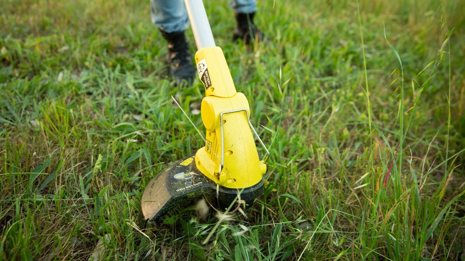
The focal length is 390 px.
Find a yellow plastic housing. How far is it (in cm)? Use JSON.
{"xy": [233, 126], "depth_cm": 74.1}
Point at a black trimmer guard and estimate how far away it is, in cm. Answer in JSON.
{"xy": [188, 189], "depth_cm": 75.7}
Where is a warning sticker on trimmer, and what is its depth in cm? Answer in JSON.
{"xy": [203, 73], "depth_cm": 80.7}
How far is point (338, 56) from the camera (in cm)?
145.4
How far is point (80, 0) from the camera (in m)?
1.74
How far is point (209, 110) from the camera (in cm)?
74.8
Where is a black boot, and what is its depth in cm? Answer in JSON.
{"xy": [179, 58], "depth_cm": 130.2}
